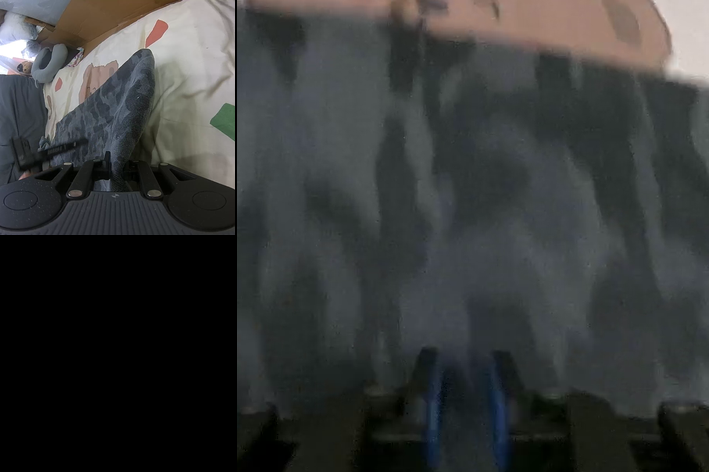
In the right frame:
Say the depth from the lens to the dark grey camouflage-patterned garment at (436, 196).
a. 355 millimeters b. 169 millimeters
b. 169 millimeters
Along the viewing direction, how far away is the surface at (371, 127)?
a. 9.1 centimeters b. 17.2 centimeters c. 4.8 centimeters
b. 17.2 centimeters
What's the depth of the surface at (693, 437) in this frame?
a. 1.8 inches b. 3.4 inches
b. 3.4 inches
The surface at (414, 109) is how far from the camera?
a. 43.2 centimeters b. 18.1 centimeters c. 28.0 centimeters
b. 18.1 centimeters
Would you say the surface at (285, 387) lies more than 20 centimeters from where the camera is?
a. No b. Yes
a. No
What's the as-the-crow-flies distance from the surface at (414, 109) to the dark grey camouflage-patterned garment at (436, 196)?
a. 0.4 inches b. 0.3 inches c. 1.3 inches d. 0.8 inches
c. 1.3 inches
